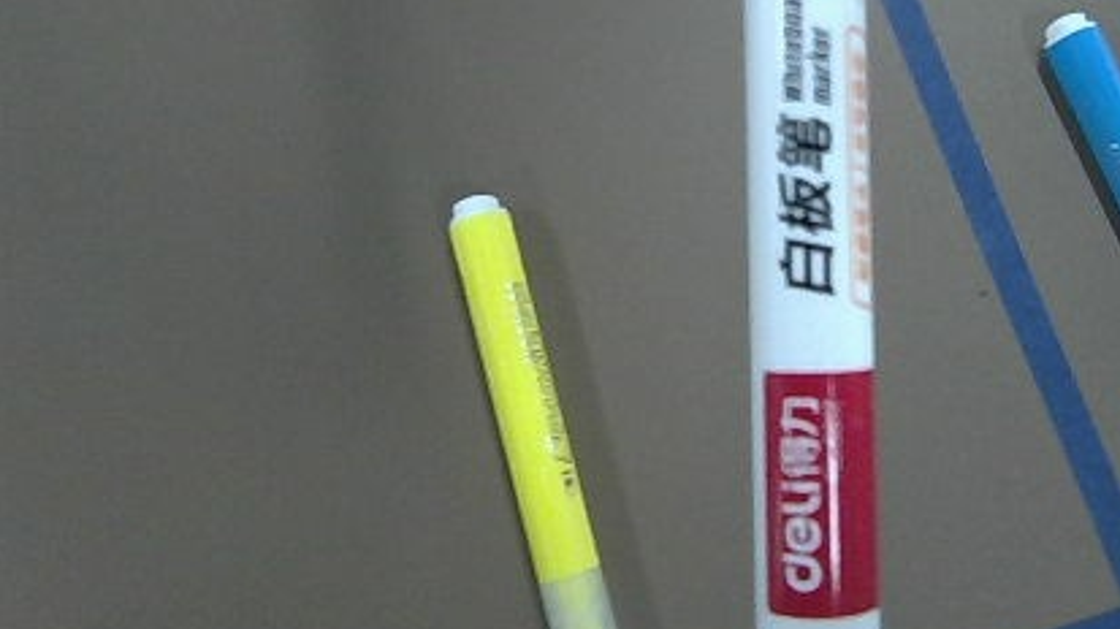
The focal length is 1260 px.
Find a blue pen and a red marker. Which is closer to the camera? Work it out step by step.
Blue pen: pixel (1086, 66), depth: about 33.3 cm
Red marker: pixel (820, 627), depth: about 14.4 cm
Comparison: 14.4 < 33.3
Closer to the camera: red marker
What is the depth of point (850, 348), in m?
0.146
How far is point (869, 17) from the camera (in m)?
0.350
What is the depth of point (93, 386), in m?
0.326
